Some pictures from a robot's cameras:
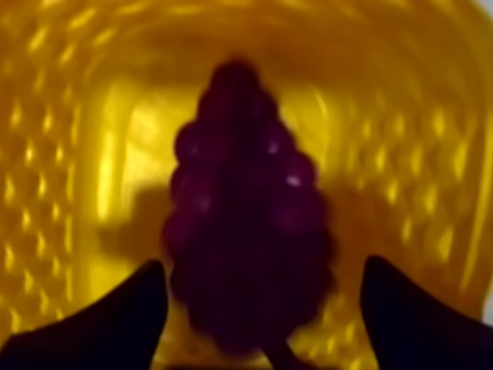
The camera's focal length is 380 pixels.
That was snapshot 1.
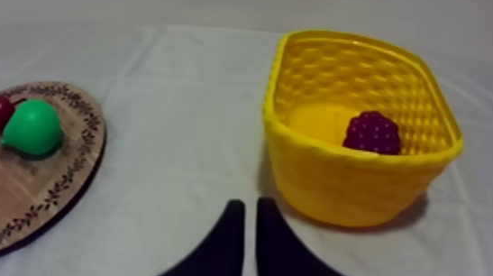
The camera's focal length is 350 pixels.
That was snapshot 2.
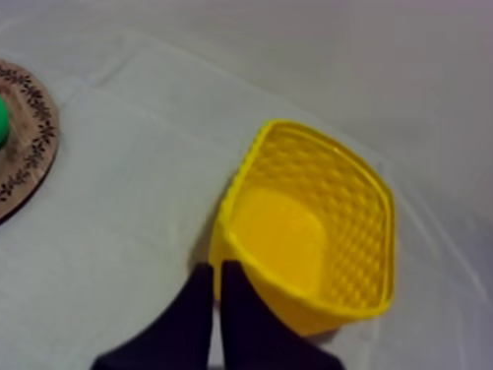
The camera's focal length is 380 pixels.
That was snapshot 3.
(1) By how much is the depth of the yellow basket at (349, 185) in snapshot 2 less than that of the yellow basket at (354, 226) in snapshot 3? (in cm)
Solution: 19cm
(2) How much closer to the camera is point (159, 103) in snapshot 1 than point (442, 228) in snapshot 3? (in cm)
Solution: 43cm
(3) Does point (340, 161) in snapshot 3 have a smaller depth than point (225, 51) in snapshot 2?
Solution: yes
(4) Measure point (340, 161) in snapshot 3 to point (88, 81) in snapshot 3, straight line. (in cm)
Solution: approximately 35cm
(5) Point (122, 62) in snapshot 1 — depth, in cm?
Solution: approximately 17cm
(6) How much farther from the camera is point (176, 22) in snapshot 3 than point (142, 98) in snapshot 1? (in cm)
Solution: 42cm
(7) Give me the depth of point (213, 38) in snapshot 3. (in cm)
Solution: approximately 61cm
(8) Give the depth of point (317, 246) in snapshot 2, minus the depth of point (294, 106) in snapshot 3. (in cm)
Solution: -35cm
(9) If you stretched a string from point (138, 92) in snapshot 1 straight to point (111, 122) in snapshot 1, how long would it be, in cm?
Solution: approximately 2cm
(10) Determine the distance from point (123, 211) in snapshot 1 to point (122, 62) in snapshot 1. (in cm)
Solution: approximately 8cm
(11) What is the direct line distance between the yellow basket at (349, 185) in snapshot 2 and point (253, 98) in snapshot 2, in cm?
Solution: approximately 24cm
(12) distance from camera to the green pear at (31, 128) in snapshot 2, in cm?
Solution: approximately 34cm
